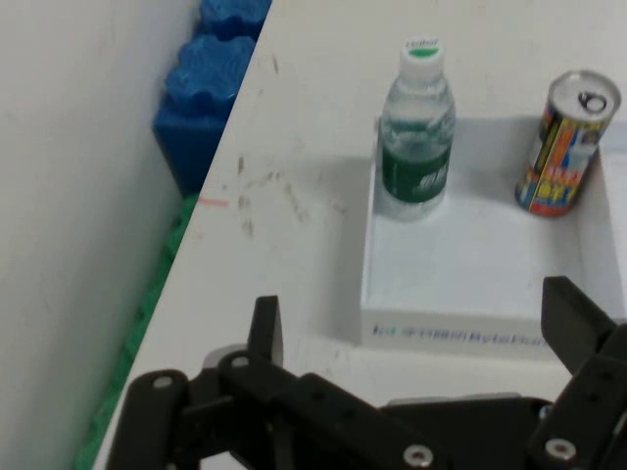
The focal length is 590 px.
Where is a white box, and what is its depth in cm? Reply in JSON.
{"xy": [470, 265], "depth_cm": 53.8}
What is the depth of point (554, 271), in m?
0.53
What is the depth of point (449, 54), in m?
0.70
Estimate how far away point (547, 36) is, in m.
0.70
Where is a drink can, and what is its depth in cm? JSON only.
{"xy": [568, 142], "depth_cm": 47.4}
